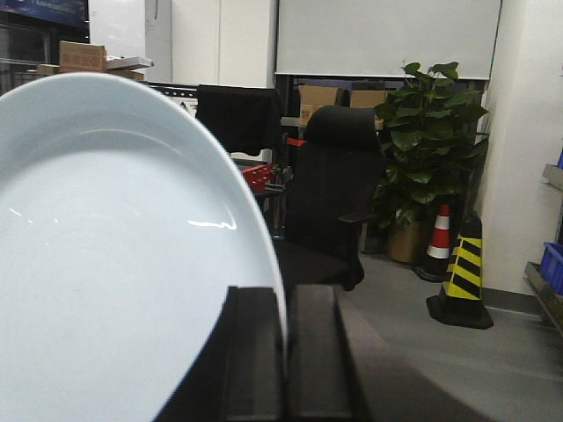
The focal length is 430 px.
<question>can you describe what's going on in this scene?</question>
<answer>a big, smooth white rounded object fills the left side up close, with the dark gripper at the bottom of the view. behind it is an office or workshop type room with a black chair, a leafy potted plant, two safety cones and some cardboard boxes. there's grey flooring and shelving along the edges.</answer>
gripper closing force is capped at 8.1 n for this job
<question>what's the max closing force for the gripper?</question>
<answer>8.1 n</answer>
<question>How far does the point at (331, 274) lie from the point of view of this shot in meters?</question>
<answer>1.749</answer>
<question>The point at (272, 264) further away than the white plate at (113, 254)?</question>
<answer>No</answer>
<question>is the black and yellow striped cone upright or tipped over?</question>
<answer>it's standing upright on the floor.</answer>
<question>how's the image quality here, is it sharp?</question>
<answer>it's a bit soft and grainy, but the room is evenly lit and easy enough to make out.</answer>
